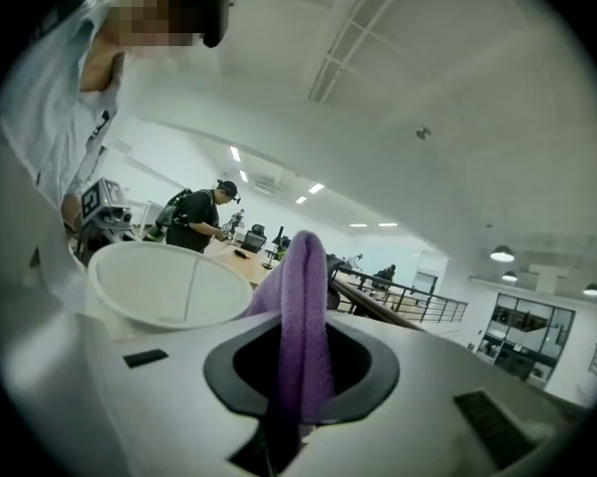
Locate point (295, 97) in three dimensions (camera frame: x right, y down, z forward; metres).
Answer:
(-0.070, -2.196, 1.838)

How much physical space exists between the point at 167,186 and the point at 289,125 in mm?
3840

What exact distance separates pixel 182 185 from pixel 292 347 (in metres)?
5.562

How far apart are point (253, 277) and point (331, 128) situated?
7.705ft

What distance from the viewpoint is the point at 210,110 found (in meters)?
1.655

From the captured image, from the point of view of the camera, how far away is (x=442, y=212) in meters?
2.539

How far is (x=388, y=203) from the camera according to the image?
94.19 inches

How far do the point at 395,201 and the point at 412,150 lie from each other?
1.077 meters

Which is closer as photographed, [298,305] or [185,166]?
[298,305]

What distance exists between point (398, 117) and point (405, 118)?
4.45 inches

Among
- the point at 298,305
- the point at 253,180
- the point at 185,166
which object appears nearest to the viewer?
the point at 298,305

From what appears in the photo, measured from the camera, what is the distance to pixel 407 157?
2206 mm

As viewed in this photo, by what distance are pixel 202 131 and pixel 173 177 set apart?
110.12 inches

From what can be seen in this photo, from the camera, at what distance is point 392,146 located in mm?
2153

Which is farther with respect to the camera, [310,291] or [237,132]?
[237,132]

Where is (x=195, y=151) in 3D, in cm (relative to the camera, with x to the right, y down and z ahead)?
(-321.5, -264.4, 378.6)

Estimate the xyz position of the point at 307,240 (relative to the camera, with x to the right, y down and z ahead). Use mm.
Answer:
(6, 1, 108)

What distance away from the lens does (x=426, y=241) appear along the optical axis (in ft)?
8.980

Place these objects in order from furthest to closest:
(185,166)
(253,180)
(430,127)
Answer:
(253,180) > (185,166) > (430,127)

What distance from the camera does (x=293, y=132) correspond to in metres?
1.937

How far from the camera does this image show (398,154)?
2191 millimetres

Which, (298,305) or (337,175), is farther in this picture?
(337,175)

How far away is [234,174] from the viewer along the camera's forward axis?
215.64 inches
